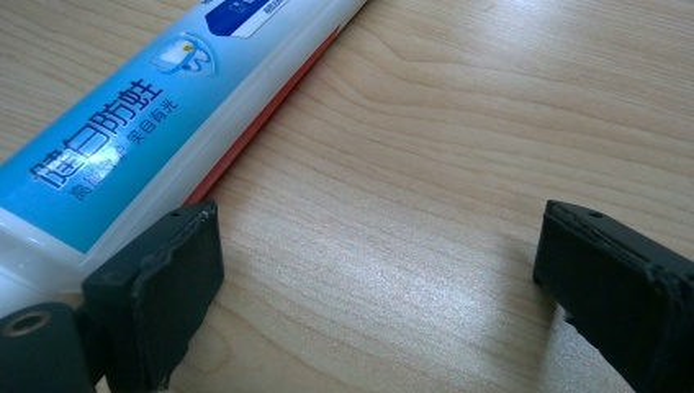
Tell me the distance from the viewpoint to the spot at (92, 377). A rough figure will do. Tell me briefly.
About 5 centimeters.
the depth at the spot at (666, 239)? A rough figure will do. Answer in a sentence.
It's roughly 11 centimeters from the lens.
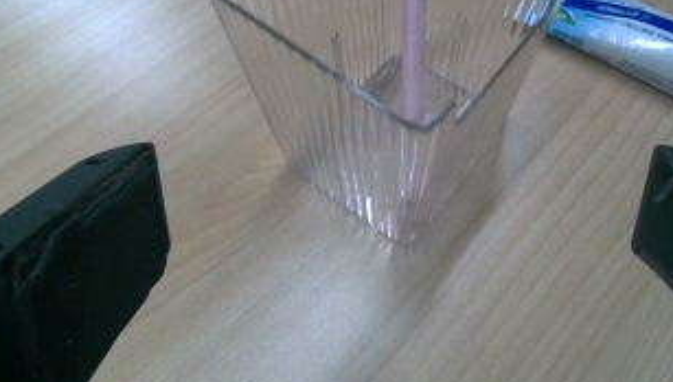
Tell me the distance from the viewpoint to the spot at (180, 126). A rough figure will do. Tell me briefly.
About 27 centimeters.
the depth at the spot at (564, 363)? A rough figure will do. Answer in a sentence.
It's roughly 20 centimeters from the lens.
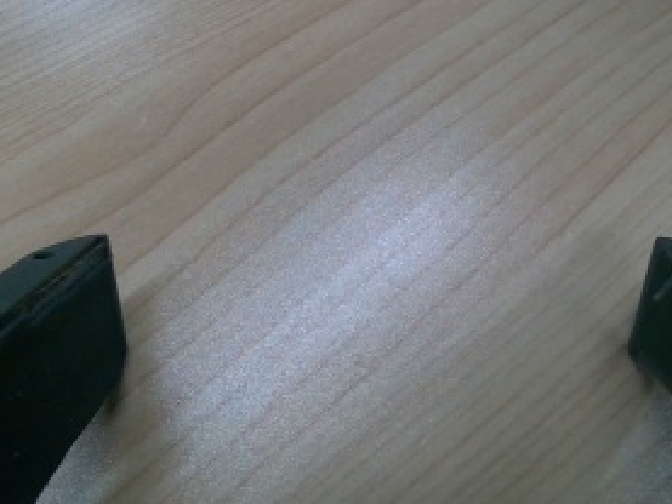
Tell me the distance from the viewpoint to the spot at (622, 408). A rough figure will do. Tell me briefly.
About 9 centimeters.
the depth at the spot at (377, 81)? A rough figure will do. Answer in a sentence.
It's roughly 12 centimeters from the lens.
